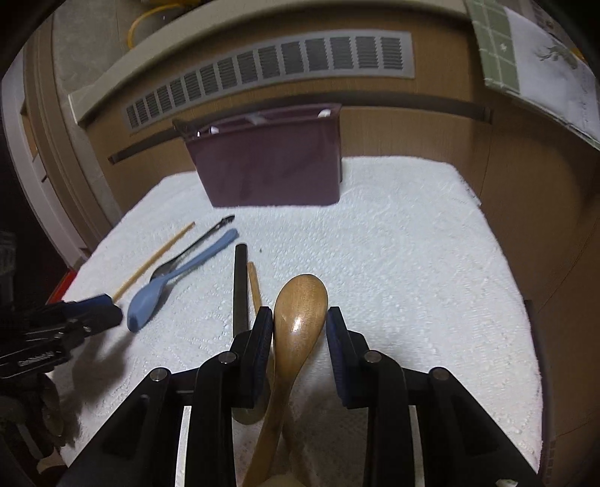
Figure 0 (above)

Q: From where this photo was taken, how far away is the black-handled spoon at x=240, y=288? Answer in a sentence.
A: The picture puts the black-handled spoon at x=240, y=288 at a depth of 0.190 m.
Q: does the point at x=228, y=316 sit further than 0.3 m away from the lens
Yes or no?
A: No
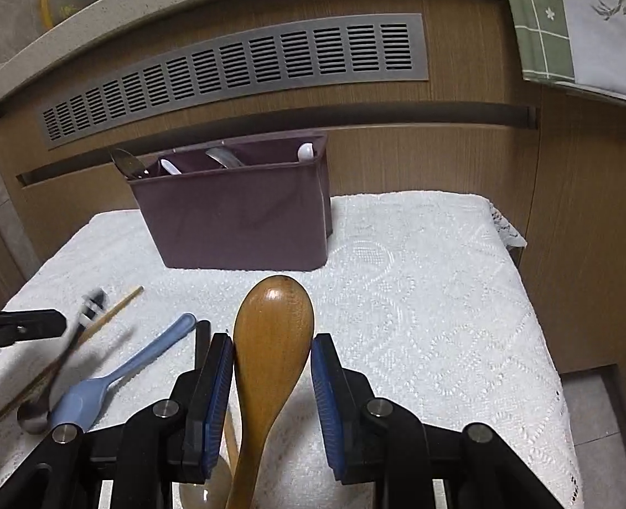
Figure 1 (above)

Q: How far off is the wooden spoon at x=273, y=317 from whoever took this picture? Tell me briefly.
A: The depth of the wooden spoon at x=273, y=317 is 0.118 m.
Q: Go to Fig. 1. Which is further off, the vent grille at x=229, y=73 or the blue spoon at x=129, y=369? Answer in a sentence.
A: Measured from the camera, the farther of the vent grille at x=229, y=73 and the blue spoon at x=129, y=369 is the vent grille.
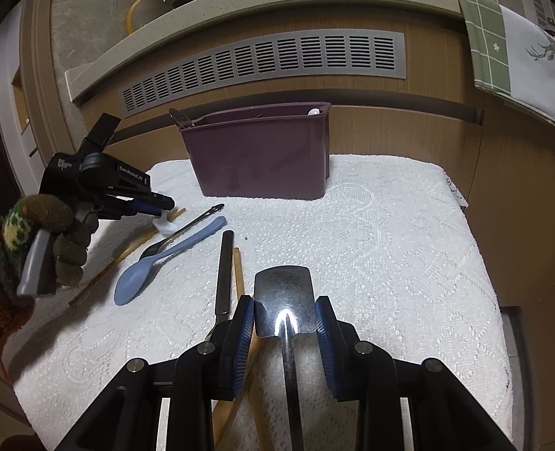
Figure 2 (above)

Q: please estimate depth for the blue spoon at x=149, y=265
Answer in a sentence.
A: The blue spoon at x=149, y=265 has a depth from the camera of 0.215 m.
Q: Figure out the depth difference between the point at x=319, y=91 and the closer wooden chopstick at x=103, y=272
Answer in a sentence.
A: The camera's distance to the point at x=319, y=91 is greater than its distance to the wooden chopstick at x=103, y=272 by 0.108 m.
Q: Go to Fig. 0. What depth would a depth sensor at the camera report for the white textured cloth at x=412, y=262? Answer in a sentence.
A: The picture puts the white textured cloth at x=412, y=262 at a depth of 0.183 m.
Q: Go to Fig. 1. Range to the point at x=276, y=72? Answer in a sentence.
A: The point at x=276, y=72 appears at a camera distance of 0.354 m.
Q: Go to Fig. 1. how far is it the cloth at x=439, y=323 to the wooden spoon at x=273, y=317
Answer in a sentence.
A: The 3D distance between the cloth at x=439, y=323 and the wooden spoon at x=273, y=317 comes to 0.168 m.
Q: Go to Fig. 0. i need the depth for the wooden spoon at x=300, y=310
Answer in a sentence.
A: The camera is separated from the wooden spoon at x=300, y=310 by 0.120 m.
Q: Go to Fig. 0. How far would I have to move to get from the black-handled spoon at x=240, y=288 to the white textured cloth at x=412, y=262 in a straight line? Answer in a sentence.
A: The black-handled spoon at x=240, y=288 and the white textured cloth at x=412, y=262 sit about 0.150 m from each other.
